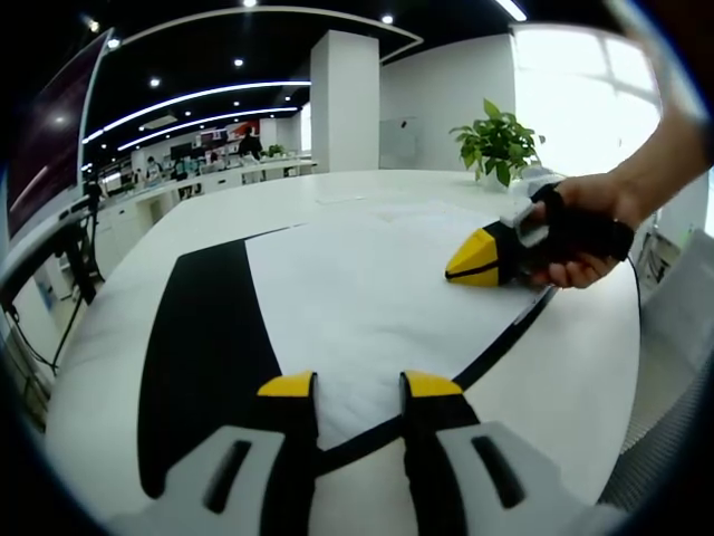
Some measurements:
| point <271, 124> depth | 5642 mm |
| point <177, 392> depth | 100 mm |
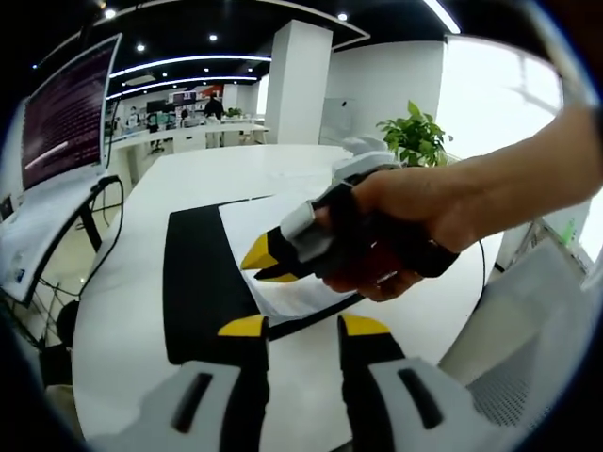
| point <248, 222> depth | 353 mm |
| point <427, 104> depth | 1894 mm |
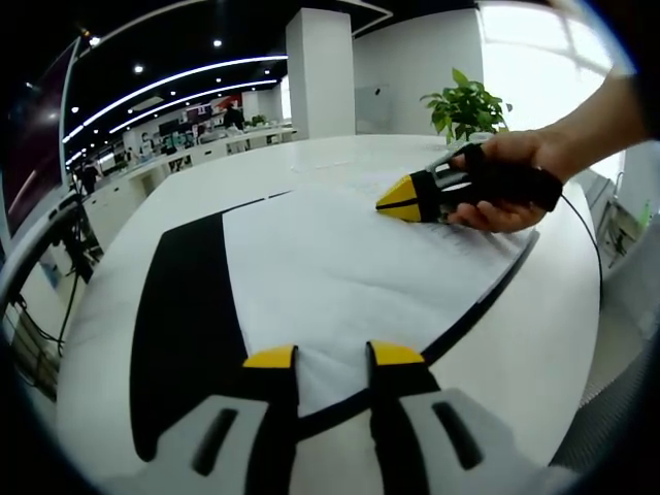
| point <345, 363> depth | 113 mm |
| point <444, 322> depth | 127 mm |
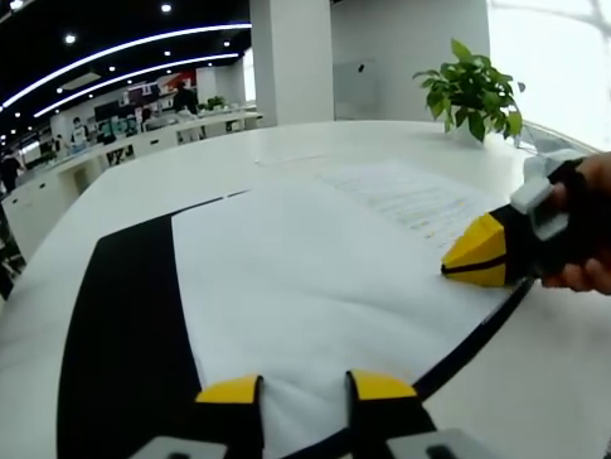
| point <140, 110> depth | 3456 mm |
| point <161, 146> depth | 1931 mm |
